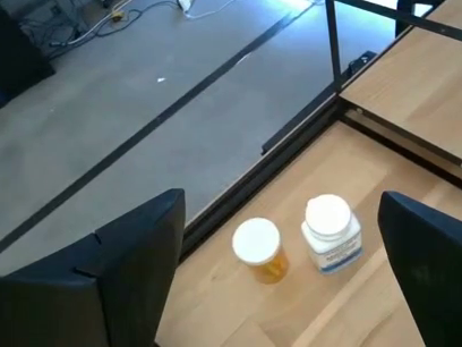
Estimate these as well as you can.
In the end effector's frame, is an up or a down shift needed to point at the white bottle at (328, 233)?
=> down
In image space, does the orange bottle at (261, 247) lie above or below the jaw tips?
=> below
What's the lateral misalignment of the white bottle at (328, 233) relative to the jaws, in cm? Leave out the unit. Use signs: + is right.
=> +6
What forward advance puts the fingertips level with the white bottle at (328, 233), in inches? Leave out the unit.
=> 7
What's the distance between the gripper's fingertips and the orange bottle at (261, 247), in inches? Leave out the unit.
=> 9
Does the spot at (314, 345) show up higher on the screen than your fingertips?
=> no
